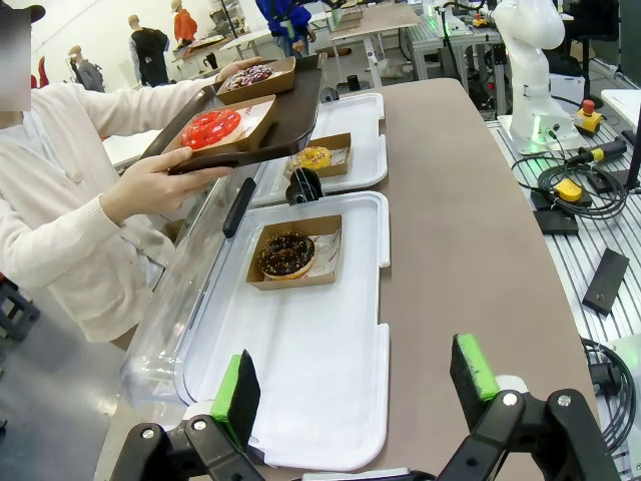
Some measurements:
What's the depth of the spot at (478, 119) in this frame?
I'd estimate 769 millimeters.
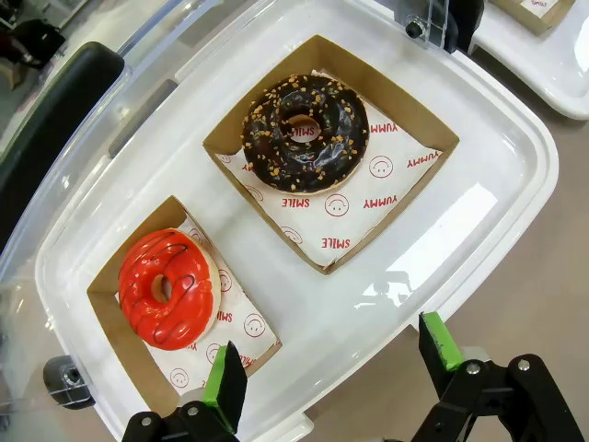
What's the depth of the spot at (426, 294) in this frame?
I'd estimate 212 millimeters.
